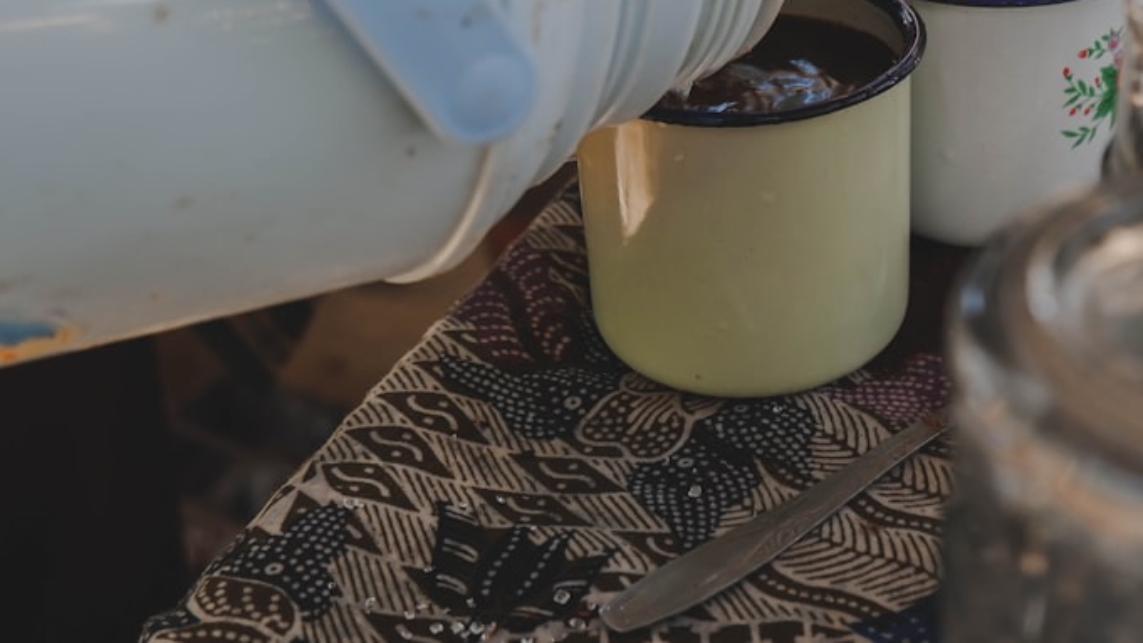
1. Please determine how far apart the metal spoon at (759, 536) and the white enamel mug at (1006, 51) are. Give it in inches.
About 5.3 inches.
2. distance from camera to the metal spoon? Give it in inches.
About 20.0 inches.
